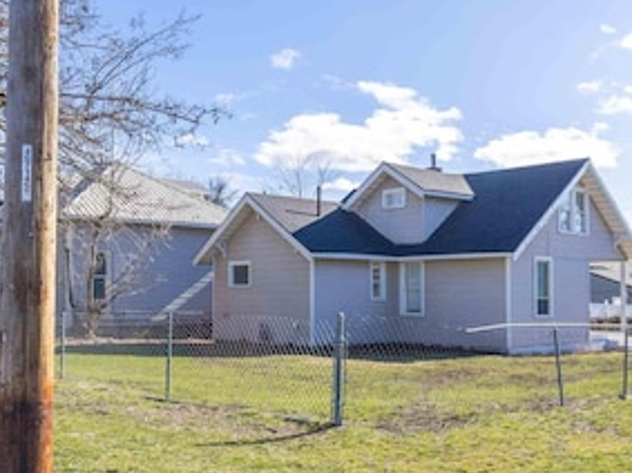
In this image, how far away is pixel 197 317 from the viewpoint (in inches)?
1230

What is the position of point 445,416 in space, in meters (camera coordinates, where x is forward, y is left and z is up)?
(10.32, -1.58, -2.21)

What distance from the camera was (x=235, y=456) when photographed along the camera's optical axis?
7650 mm

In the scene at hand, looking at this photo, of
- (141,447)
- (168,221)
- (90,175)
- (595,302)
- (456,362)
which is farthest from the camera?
(595,302)

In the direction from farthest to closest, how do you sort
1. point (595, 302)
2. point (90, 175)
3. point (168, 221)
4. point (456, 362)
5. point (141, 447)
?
point (595, 302), point (168, 221), point (456, 362), point (90, 175), point (141, 447)

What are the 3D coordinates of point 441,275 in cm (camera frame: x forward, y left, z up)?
(2411, -354, -113)

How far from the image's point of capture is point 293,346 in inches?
897

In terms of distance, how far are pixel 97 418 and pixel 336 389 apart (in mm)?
2785

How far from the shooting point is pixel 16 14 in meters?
4.92

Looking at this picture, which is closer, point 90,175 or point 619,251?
point 90,175

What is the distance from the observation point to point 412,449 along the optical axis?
8.15 meters

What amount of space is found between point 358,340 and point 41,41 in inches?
769

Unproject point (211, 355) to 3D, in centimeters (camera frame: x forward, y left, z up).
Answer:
(2250, 280, -320)

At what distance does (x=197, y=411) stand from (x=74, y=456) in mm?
3069

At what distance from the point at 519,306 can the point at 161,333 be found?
12608 millimetres

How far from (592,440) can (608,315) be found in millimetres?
36972

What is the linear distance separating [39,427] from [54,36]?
2240 millimetres

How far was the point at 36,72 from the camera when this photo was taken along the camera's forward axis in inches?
193

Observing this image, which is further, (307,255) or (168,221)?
(168,221)

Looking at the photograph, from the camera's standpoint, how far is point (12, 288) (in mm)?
4731

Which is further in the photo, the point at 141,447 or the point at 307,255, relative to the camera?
the point at 307,255

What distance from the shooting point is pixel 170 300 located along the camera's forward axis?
31.3 meters

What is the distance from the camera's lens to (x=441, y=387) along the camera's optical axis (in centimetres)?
1422
